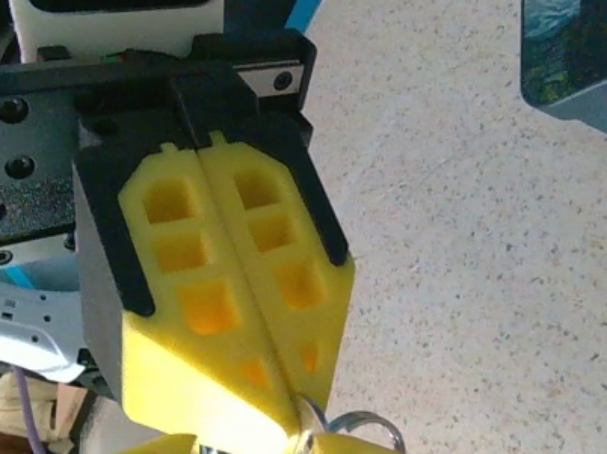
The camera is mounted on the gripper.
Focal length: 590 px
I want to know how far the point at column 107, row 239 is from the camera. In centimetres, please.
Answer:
10.8 centimetres
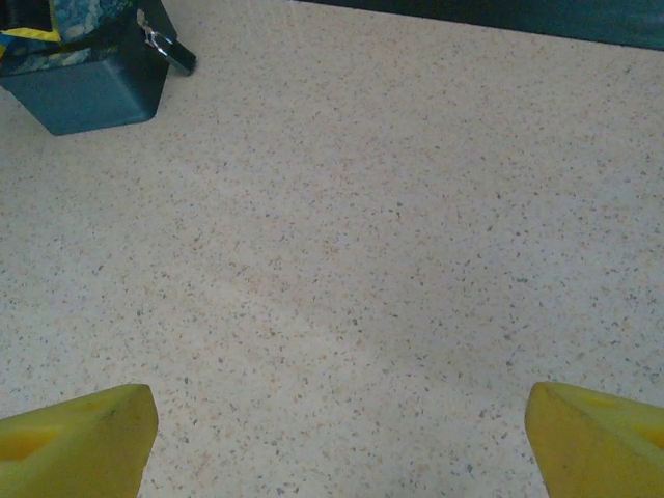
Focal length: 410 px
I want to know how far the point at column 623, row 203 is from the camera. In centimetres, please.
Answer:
30.2 centimetres
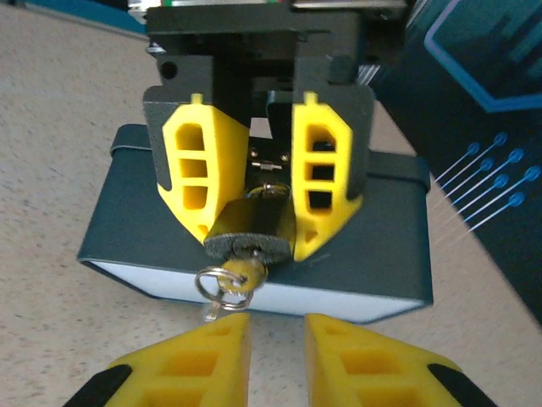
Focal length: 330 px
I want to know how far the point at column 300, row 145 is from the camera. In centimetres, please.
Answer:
11.2 centimetres
